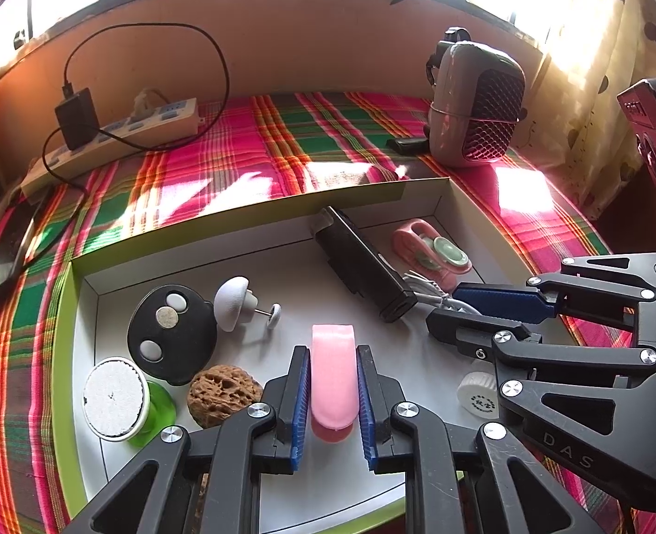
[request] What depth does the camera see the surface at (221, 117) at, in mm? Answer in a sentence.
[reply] The camera sees the surface at (221, 117) at a depth of 302 mm.
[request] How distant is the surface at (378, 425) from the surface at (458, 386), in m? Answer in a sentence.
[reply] From the surface at (458, 386) to the surface at (378, 425) it is 0.062 m.
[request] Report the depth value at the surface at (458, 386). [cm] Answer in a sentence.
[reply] From where the picture was taken, the surface at (458, 386) is about 11.3 cm away.
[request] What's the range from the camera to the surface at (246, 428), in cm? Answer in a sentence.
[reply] The range from the camera to the surface at (246, 428) is 6.8 cm.
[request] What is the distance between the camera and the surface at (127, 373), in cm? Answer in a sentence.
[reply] The distance between the lens and the surface at (127, 373) is 8.3 cm.
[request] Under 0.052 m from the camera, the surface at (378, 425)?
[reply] nope
